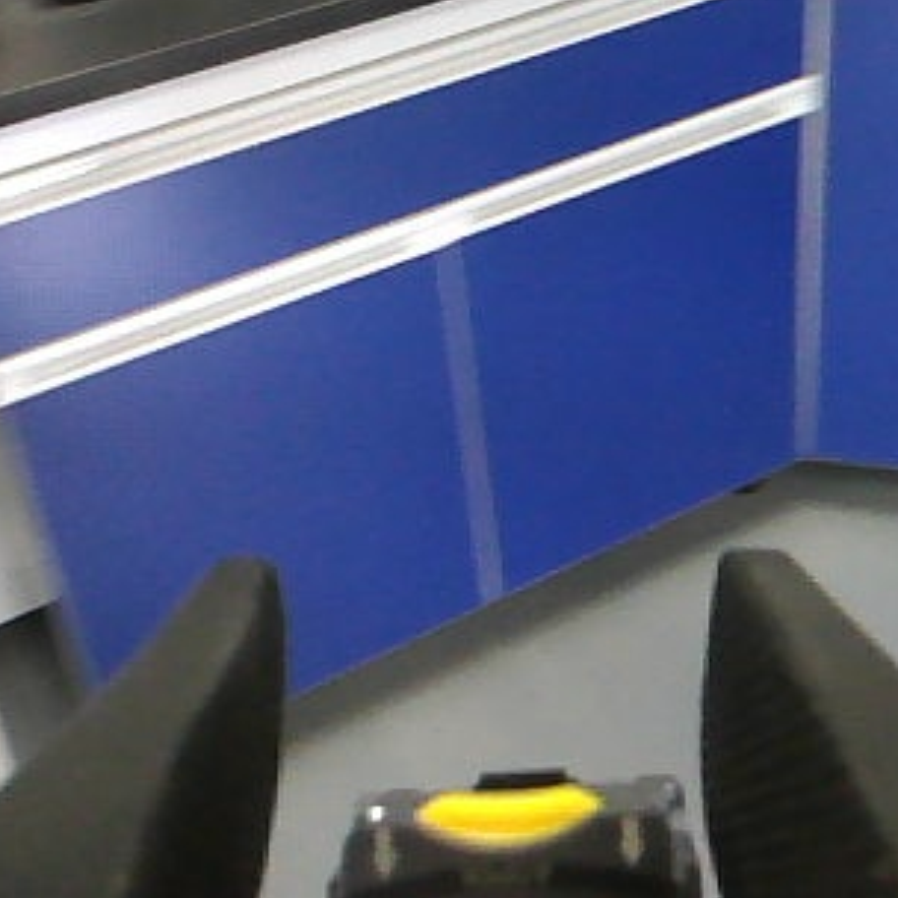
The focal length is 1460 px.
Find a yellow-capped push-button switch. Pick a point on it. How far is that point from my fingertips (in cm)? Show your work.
Where the fingertips would meet: pixel (503, 655), depth ≈ 12.0 cm
Yellow-capped push-button switch: pixel (512, 813), depth ≈ 11.5 cm
Forward = object depth − fingertip depth = 11.5 − 12.0 = -0.5 cm
Right of the fingertips ≈ 0.1 cm
Down from the fingertips ≈ 1.1 cm
Straight-line distance = √(forward² + right² + down²) = √((-0.5)² + 0.1² + 1.1²) = 1.2 cm
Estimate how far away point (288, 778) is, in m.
1.455
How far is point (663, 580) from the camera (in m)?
1.615
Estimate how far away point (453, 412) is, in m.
1.366
